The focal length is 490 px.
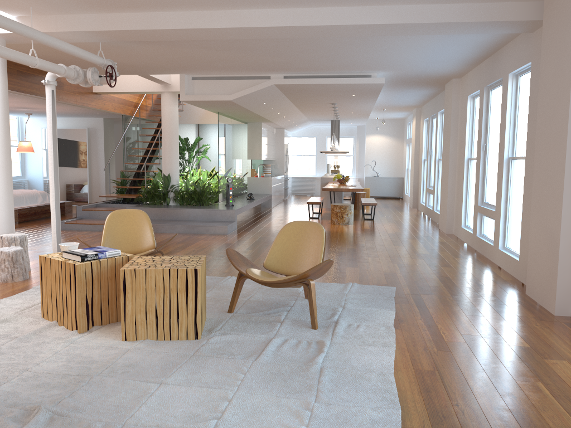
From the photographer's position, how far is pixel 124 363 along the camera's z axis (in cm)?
310

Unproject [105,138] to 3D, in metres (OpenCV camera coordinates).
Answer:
(-4.84, -2.03, 13.31)

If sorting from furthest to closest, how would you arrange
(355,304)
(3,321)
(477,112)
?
(477,112) → (355,304) → (3,321)

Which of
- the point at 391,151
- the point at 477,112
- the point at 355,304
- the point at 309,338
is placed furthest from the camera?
the point at 391,151

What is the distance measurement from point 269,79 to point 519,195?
4461 millimetres

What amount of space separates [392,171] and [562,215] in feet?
43.9

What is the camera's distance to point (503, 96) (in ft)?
20.0

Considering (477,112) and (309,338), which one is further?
(477,112)

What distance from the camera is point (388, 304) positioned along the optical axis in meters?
4.44

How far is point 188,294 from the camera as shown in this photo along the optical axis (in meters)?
3.47

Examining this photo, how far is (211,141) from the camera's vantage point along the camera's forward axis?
14.0 m

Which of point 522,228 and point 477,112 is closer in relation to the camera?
point 522,228

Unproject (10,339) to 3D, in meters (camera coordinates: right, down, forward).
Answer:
(-1.92, 0.87, 3.45)

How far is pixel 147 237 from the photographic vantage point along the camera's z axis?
5.21 m

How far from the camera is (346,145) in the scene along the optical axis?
18049mm

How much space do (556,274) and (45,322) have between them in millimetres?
4153

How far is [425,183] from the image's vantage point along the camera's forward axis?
495 inches

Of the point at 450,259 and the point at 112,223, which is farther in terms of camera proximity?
the point at 450,259

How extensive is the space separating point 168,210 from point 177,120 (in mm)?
1873

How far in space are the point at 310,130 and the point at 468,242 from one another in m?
11.1

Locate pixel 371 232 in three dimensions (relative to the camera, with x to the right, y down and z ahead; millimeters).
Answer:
(1549, 328, 8947)

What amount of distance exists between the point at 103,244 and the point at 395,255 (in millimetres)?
3771

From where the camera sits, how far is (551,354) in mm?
3322
